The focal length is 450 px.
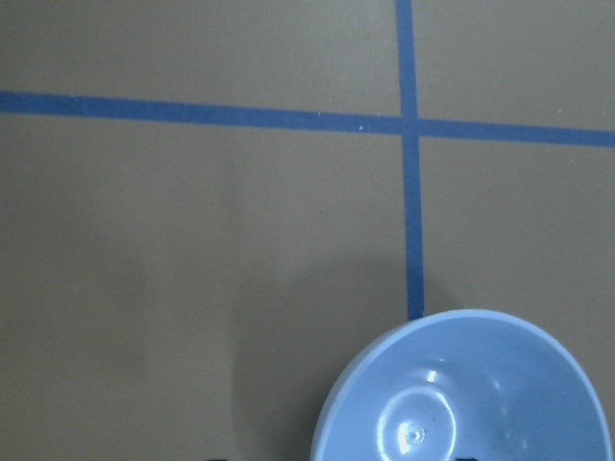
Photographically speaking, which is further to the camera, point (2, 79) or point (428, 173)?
point (428, 173)

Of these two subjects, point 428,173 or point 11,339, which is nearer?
point 11,339

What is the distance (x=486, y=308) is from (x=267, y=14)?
219 mm

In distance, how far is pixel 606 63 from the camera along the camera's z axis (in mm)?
312

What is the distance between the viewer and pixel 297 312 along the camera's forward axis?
0.805ft

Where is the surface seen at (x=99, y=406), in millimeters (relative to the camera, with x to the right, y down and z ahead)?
(-102, 86, 218)

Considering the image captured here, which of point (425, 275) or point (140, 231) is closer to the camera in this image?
point (140, 231)

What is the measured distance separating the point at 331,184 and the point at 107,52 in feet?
0.454

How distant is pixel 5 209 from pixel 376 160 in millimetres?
196

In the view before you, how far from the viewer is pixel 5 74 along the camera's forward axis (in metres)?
0.221

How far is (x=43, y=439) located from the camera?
21.1 centimetres

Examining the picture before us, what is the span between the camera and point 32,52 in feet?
0.739

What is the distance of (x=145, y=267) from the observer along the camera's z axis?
0.750 feet

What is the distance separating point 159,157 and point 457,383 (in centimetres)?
20.0

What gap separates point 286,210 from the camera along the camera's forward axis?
249mm

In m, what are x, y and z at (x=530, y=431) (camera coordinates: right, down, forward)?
(0.116, 0.103, 0.230)

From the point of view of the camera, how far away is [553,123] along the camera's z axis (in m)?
0.297

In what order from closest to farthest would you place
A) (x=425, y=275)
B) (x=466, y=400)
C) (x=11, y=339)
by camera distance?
(x=11, y=339) < (x=466, y=400) < (x=425, y=275)

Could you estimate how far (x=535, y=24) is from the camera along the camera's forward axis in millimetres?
300

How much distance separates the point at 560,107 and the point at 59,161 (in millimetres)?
309

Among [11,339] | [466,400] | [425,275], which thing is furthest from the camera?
[425,275]

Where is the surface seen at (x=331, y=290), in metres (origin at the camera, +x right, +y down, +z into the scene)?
(0.013, 0.033, 0.251)

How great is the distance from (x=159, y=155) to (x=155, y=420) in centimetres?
13.6
